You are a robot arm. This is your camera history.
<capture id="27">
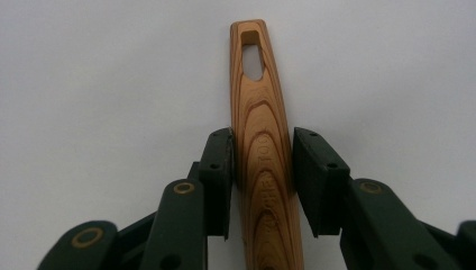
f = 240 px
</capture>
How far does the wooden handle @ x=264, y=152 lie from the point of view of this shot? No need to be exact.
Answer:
About 3 inches
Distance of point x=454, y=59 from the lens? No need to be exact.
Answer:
About 4 inches
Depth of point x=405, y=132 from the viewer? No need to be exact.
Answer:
About 4 inches
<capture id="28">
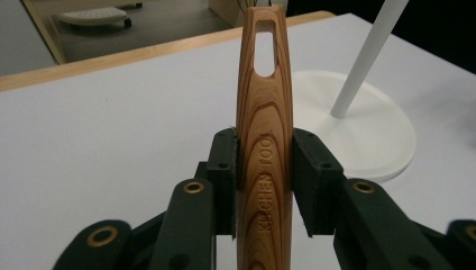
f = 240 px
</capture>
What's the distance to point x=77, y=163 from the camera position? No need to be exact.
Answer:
About 10 inches
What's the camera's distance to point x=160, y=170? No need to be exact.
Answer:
About 10 inches
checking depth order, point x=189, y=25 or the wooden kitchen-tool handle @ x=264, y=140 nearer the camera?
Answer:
The wooden kitchen-tool handle @ x=264, y=140
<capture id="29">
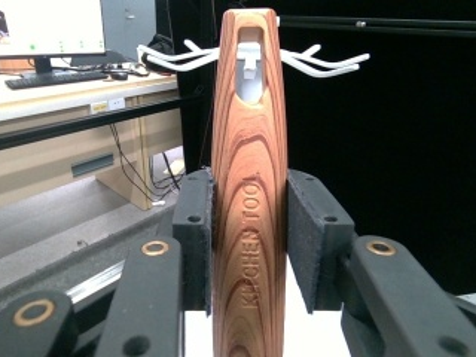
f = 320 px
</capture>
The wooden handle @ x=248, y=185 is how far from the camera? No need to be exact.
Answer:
About 4 inches
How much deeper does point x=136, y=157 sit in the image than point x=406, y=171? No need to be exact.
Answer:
About 22 inches
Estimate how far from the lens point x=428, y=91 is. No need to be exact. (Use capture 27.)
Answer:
About 4 inches
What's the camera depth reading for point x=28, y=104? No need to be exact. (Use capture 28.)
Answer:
About 12 inches
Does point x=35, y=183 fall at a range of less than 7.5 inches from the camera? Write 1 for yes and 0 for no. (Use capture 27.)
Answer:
1
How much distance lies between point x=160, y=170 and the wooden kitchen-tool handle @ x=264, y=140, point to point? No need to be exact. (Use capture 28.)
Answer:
About 8 inches
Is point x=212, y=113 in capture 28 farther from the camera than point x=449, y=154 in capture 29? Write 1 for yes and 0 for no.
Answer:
0
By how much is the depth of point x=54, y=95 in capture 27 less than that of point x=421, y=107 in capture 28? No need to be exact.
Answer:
10 inches
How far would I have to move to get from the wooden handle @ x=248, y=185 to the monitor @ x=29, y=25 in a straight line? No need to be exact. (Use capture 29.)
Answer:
About 69 inches
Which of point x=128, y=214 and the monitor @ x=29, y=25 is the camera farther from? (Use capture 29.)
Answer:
Point x=128, y=214
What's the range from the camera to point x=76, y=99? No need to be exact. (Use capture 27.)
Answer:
About 4 inches
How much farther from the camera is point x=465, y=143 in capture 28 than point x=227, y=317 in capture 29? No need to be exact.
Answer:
9 inches
